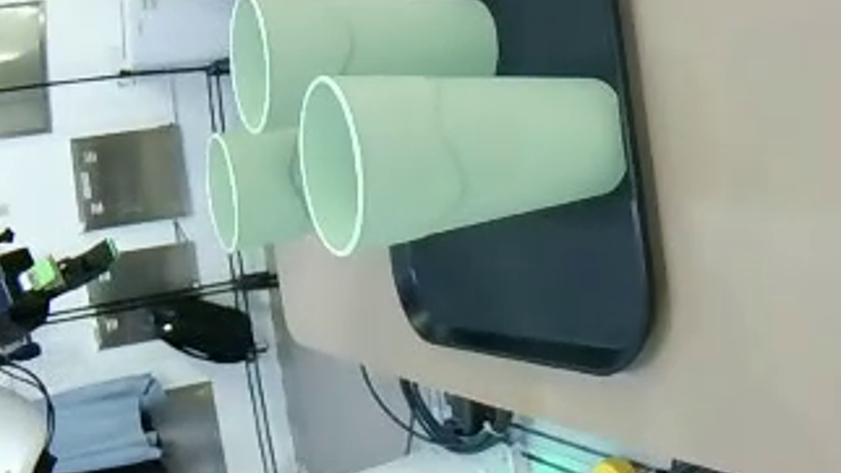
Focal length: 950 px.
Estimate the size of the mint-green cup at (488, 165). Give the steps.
True size: about 17.0 cm
Edge pixels: (301, 165), (625, 165)
Size in the image = 625 - 301 = 324 px
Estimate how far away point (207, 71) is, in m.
4.215
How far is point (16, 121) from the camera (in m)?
3.753
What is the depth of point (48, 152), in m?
3.830
